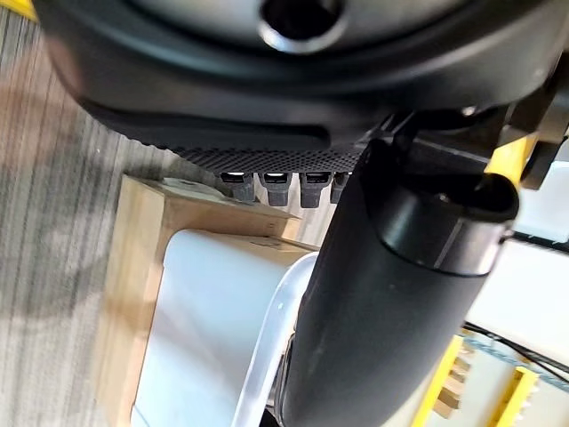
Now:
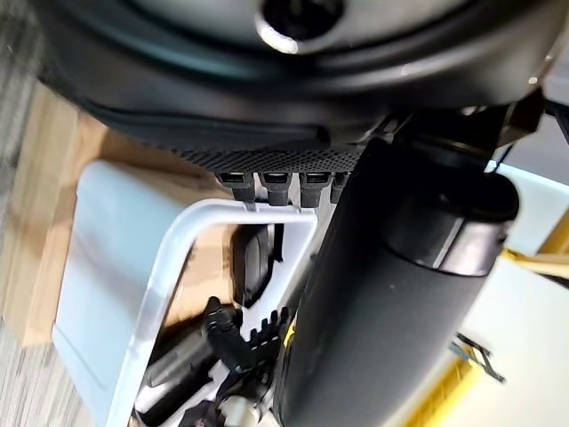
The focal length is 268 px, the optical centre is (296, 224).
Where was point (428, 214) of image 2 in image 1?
on the gripper
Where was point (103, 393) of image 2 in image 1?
out of view
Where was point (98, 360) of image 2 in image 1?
out of view
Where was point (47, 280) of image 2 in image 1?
[141, 362]
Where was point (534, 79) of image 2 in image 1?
on the gripper
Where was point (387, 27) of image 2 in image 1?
on the gripper
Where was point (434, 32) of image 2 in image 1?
on the gripper
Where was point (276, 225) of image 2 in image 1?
hidden
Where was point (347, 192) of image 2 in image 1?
on the gripper
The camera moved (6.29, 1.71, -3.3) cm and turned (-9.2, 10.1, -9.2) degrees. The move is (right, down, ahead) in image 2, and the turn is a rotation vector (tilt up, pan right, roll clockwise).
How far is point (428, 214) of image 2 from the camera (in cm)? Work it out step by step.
Same point in image 1: it moves with the camera, so can't triangulate
Depth ~ 5.1 cm
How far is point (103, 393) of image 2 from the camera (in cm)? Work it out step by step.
Same point in image 1: out of view, so can't triangulate
Depth ~ 38.3 cm
